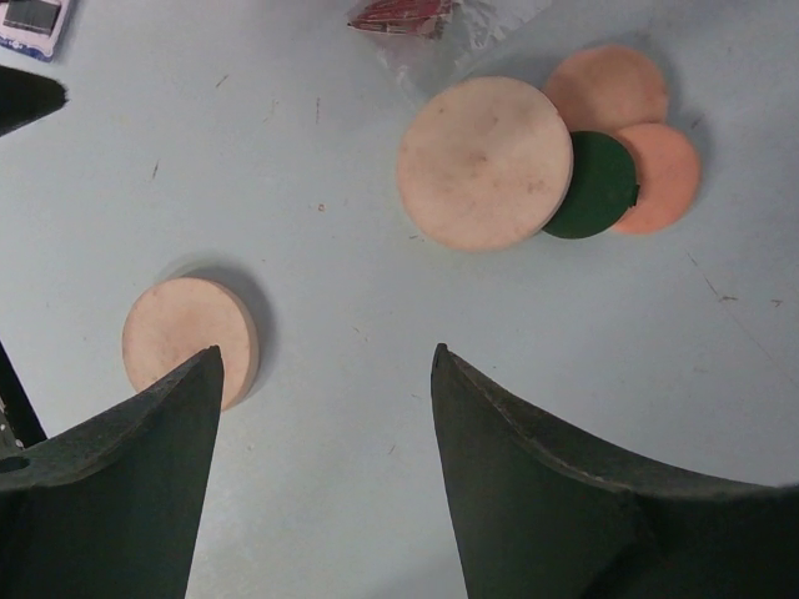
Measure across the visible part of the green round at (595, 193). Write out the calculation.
Real span ≈ 4.8 cm
Endpoints: (583, 237), (611, 138)
Span in the image = sqrt((611 - 583)^2 + (237 - 138)^2) = 103 px
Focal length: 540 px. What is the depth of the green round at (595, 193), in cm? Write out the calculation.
Distance = focal length * real span / span in the image = 540 * 4.8 / 103 = 25.2 cm
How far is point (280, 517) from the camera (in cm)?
32.2
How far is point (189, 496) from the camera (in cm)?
11.4
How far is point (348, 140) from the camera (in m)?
0.311
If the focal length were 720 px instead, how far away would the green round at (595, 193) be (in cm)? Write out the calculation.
Distance = focal length * real span / span in the image = 720 * 4.8 / 103 = 33.6 cm
